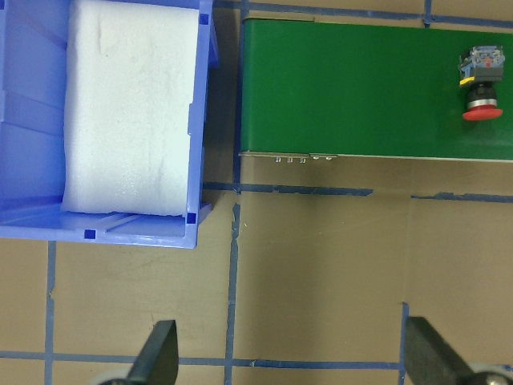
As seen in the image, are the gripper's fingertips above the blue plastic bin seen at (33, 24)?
No.
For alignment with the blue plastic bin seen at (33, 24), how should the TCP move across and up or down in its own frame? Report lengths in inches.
Left: 9.8 in, up: 8.2 in.
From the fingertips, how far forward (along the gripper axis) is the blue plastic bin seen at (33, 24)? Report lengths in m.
~0.249 m.
